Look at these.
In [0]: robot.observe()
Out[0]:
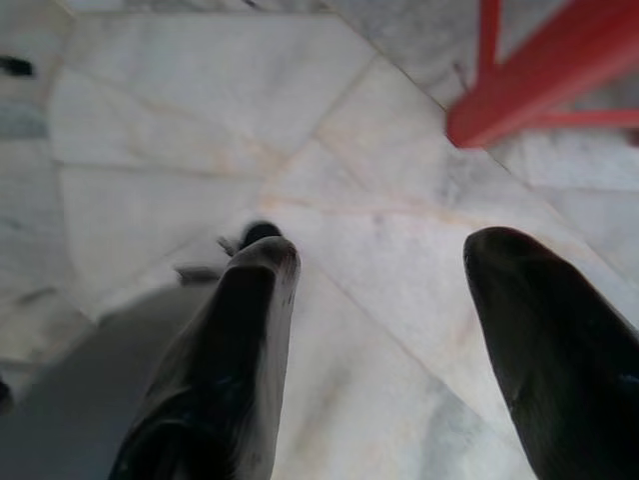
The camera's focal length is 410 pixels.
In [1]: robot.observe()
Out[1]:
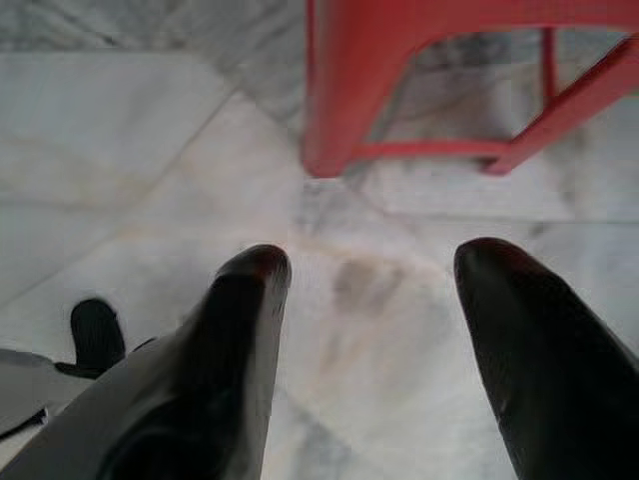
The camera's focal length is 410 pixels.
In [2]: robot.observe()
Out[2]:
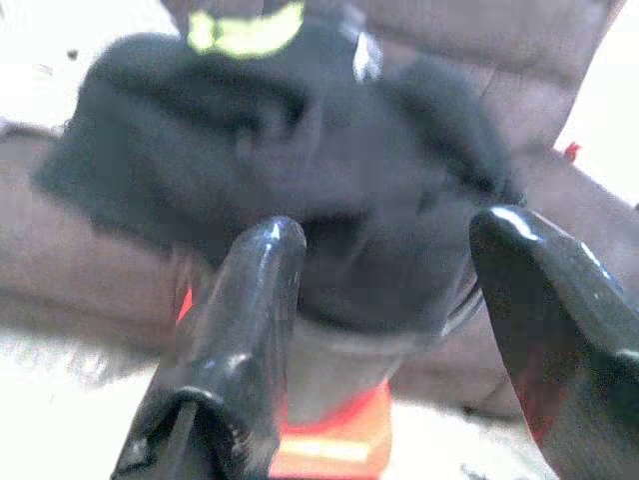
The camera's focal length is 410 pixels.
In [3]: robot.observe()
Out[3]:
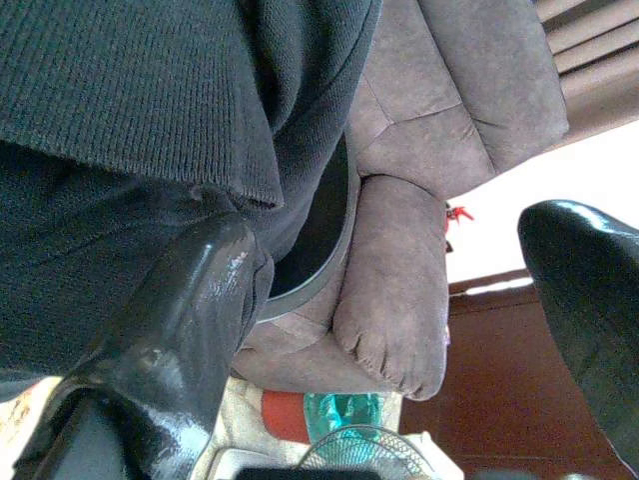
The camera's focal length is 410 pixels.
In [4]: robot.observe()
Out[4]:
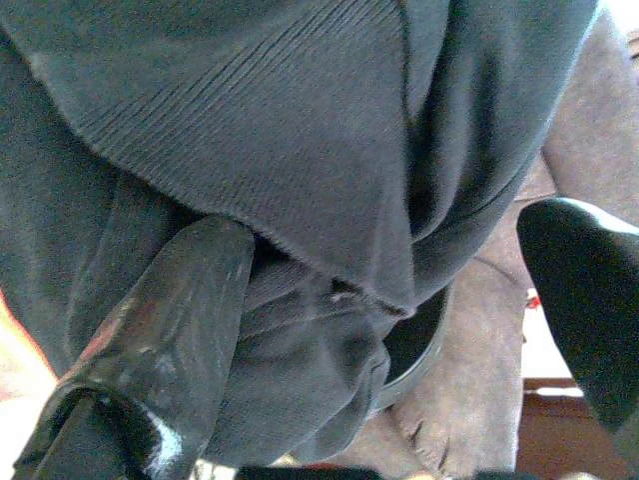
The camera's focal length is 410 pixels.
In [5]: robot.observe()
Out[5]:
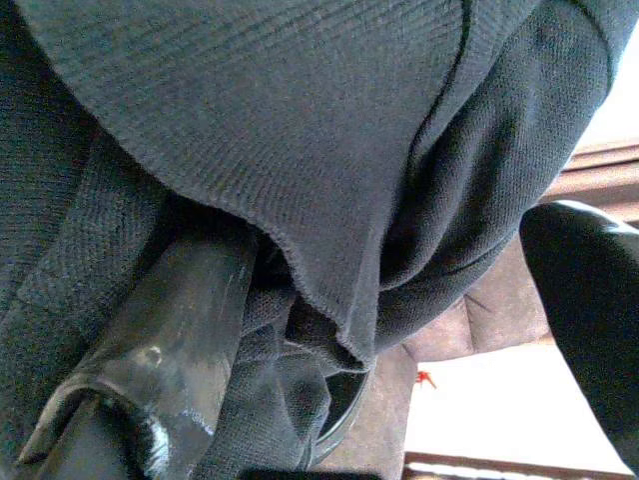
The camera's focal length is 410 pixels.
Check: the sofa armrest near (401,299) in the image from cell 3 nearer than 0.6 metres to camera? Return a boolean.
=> false
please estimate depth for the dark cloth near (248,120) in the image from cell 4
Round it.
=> roughly 0.09 metres
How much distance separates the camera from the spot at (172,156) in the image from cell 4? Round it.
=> roughly 0.08 metres
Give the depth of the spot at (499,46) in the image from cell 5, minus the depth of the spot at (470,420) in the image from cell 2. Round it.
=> -0.91 metres
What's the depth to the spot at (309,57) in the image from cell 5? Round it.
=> roughly 0.06 metres
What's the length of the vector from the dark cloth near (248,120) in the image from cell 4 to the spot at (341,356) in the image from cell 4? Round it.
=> roughly 0.10 metres
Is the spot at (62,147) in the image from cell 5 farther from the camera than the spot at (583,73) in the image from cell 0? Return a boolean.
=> false
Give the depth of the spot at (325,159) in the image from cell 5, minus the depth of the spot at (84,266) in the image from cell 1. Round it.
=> -0.59 metres
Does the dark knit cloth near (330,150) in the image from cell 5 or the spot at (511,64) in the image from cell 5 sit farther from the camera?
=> the spot at (511,64) in the image from cell 5
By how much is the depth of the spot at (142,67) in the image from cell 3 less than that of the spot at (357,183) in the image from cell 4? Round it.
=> 0.03 metres
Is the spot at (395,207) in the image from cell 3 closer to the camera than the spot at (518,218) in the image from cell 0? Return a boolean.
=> false
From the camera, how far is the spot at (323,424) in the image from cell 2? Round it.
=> roughly 0.42 metres
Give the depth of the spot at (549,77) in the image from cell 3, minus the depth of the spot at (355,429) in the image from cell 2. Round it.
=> 0.53 metres
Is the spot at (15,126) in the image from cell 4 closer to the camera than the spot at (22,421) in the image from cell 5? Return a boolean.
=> false
